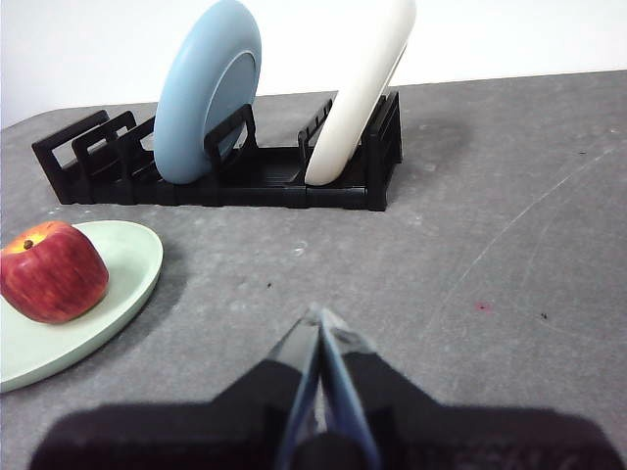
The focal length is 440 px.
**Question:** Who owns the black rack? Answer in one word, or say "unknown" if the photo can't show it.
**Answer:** Unknown

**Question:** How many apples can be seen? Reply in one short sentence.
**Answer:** There is one apple.

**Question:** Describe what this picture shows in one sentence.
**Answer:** A gripper is over a grey surface, with a red apple on a pale green plate to the left and a blue plate and a white plate standing in a black rack behind.

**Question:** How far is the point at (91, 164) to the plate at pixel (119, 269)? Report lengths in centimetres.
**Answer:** 19.0

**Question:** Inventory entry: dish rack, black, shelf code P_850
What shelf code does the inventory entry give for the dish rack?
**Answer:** P_850

